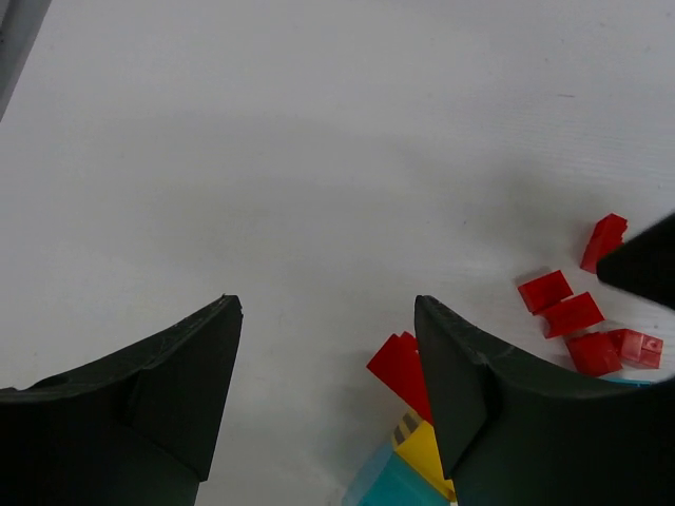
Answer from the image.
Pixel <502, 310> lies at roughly 0.237 m from the camera.
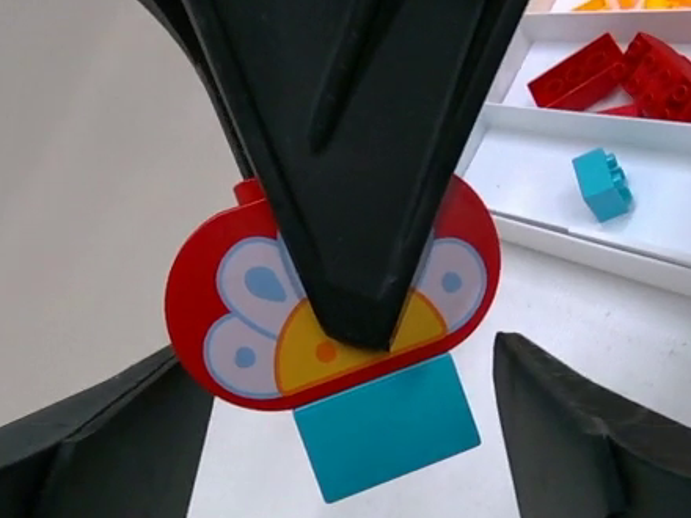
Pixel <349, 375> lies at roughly 0.103 m from the camera.
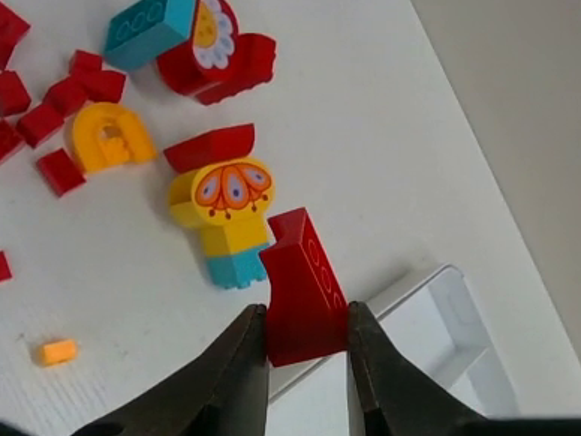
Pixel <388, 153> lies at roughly 0.533 m from the camera.
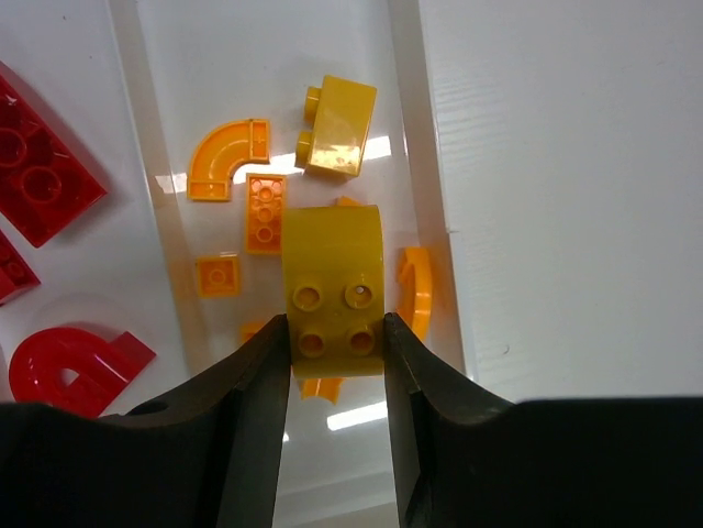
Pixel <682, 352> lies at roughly 0.229 m from the camera.
